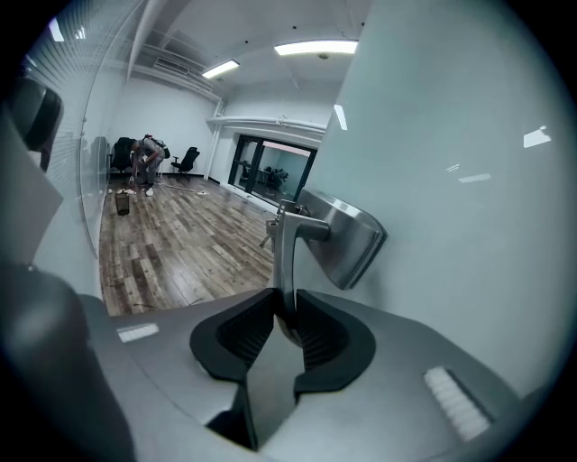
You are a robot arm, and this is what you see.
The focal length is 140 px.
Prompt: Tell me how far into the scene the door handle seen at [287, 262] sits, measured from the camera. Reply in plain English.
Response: Relative to the camera, the door handle seen at [287, 262] sits at a depth of 10cm.

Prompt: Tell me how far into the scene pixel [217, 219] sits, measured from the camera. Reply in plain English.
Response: Relative to the camera, pixel [217, 219] sits at a depth of 187cm.

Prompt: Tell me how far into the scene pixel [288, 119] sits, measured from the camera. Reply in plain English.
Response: Relative to the camera, pixel [288, 119] sits at a depth of 207cm.

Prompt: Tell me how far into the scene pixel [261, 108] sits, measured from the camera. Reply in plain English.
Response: Relative to the camera, pixel [261, 108] sits at a depth of 244cm.

